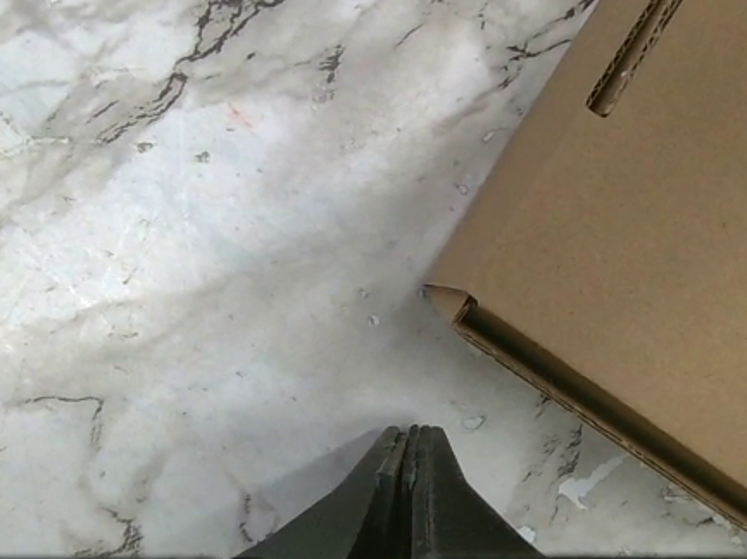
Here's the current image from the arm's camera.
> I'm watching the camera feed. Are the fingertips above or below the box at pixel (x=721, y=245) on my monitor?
Below.
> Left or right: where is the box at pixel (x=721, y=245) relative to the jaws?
Right.
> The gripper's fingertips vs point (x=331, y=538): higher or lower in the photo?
Higher.
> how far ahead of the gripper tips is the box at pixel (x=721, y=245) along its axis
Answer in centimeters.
1.9 centimeters.
